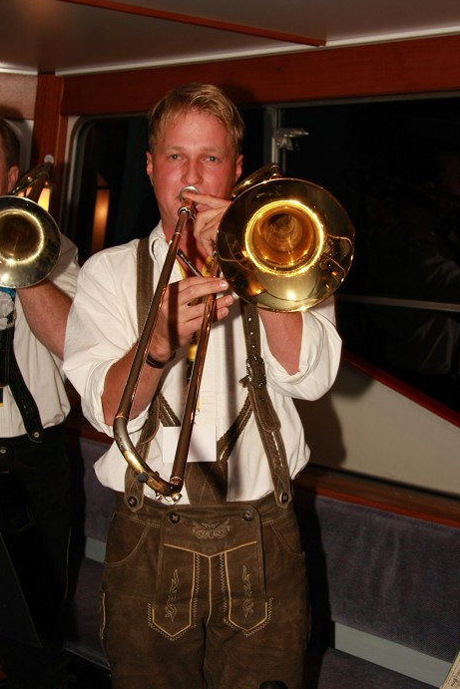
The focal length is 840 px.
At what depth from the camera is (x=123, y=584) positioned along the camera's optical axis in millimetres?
2200

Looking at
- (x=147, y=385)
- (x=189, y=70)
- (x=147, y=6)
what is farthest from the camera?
(x=189, y=70)

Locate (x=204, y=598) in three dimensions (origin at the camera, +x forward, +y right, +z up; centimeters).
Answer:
(214, -7, -64)

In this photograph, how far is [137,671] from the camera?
216cm

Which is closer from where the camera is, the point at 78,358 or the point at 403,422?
the point at 78,358

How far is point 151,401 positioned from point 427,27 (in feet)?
6.48

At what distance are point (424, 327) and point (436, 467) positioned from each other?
583cm

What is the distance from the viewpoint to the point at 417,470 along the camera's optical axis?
14.1 feet

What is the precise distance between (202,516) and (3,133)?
1.72 m

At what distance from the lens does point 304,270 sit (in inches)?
84.7

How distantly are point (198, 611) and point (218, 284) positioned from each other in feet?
2.74

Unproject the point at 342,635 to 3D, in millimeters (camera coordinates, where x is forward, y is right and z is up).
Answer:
(3673, 490, -1265)

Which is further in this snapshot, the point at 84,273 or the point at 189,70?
the point at 189,70

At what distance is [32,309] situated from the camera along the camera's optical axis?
283 cm

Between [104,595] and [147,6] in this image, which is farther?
[147,6]

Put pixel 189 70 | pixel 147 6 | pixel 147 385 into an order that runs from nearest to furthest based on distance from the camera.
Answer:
pixel 147 385 → pixel 147 6 → pixel 189 70

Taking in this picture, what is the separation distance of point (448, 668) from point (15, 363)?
204cm

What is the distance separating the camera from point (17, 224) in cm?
301

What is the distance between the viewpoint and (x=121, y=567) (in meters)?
2.22

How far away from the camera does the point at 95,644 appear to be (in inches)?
143

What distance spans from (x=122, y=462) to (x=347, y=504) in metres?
1.50

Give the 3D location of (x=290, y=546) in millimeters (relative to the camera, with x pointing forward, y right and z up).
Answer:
(2224, 160, -532)

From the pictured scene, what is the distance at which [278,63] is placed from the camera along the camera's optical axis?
3.71m
